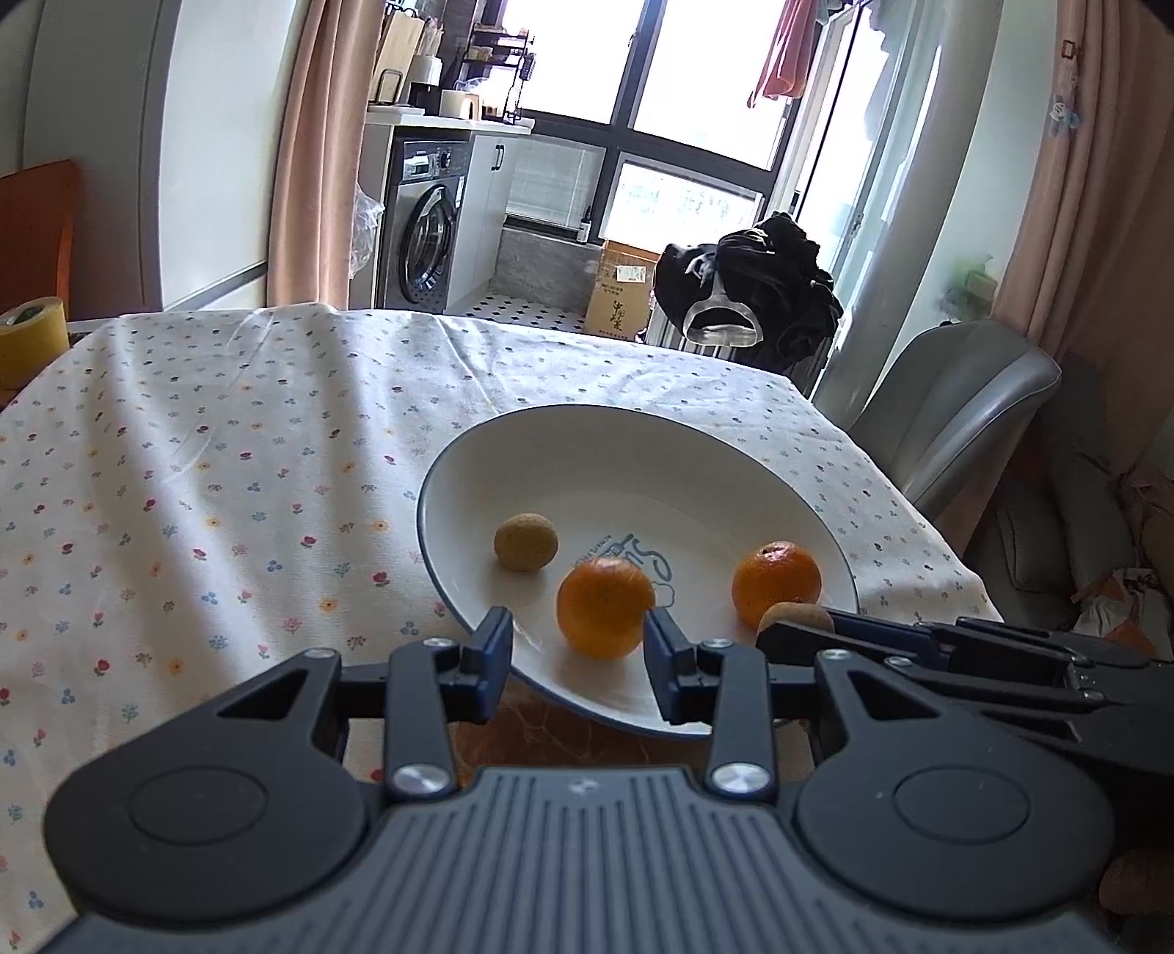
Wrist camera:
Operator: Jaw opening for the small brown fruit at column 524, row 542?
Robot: approx. 2.9 centimetres
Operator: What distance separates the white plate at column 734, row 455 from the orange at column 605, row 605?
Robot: approx. 15.4 centimetres
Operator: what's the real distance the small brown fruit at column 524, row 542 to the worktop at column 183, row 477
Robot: approx. 19.2 centimetres
